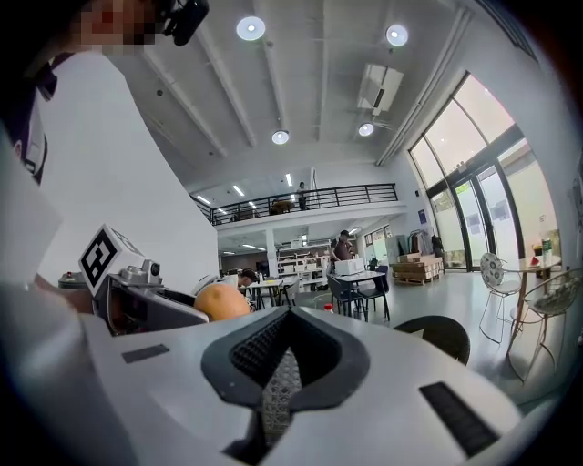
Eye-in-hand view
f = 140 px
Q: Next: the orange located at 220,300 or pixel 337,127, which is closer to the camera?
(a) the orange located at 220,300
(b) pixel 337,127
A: a
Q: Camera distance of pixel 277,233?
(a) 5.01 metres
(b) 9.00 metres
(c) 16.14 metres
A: a
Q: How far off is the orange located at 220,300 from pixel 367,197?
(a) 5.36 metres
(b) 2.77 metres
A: a
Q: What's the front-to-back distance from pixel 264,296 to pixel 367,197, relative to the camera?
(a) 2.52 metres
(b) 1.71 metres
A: b
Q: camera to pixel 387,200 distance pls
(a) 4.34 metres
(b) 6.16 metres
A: a
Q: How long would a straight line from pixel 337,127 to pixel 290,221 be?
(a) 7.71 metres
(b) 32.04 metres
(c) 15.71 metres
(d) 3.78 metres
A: d
